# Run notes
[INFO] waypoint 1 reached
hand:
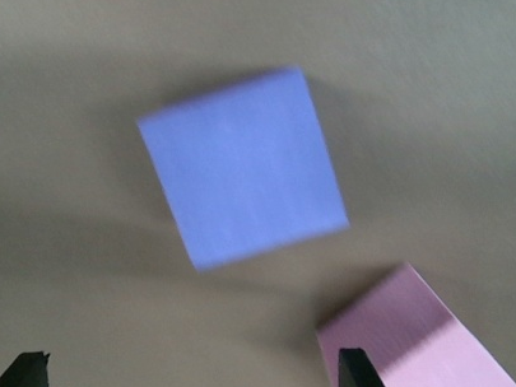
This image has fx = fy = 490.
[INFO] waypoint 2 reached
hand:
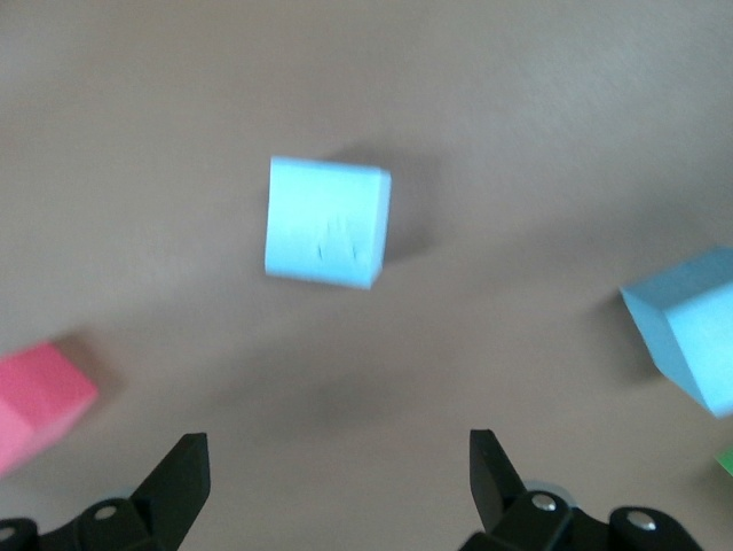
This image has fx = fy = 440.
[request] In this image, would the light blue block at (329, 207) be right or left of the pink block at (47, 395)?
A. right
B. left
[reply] A
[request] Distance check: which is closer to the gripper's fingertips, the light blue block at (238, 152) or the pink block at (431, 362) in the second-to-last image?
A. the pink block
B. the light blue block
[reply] B
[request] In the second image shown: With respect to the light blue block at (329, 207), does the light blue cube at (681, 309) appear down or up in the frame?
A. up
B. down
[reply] B
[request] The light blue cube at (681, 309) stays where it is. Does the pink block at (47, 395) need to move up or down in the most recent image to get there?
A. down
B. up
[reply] B
